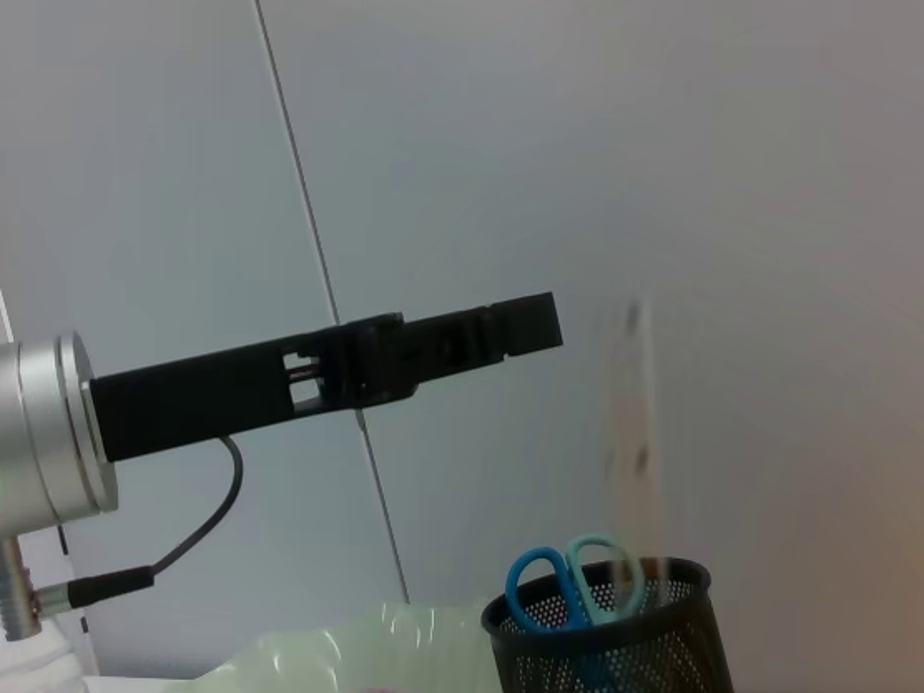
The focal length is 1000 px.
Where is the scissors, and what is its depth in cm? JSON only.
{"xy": [570, 585], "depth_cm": 38.7}
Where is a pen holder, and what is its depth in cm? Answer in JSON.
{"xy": [637, 685], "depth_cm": 32.9}
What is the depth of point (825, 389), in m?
0.44
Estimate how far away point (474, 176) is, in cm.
53.4
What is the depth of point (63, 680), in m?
0.42
